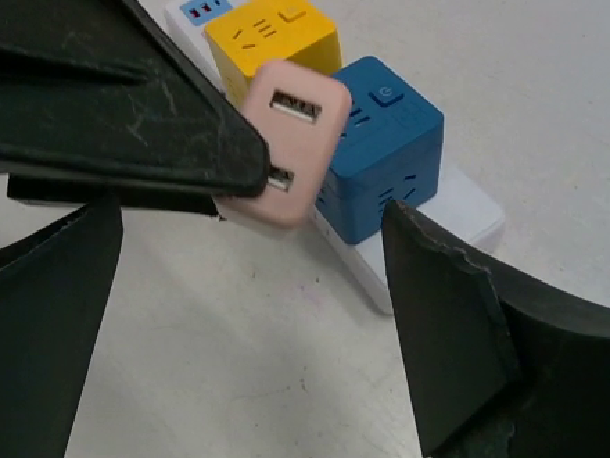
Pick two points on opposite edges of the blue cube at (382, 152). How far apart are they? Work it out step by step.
Actual span ≈ 8.1 cm
Opposite edges: (371, 234), (393, 73)
Span in the image = √((393 − 371)² + (234 − 73)²) = 162 px
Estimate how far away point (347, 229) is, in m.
0.268
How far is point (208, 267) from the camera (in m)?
0.318
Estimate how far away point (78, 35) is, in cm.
12.4
